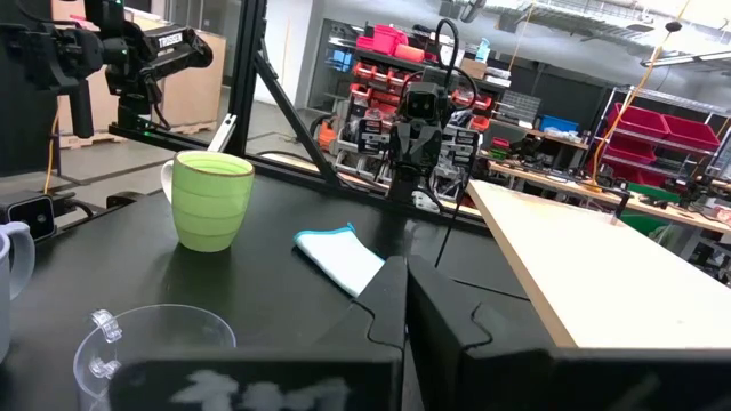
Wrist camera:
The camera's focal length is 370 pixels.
In this shot, which object is farther from the gripper's fingertips, the light blue cloth near column 340, row 256 or the handle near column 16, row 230?
The light blue cloth.

to line up with the green mug, should the gripper go left or right?
Left.

Quick one: is the green mug closer to the lens than the handle, or farther?
Farther.

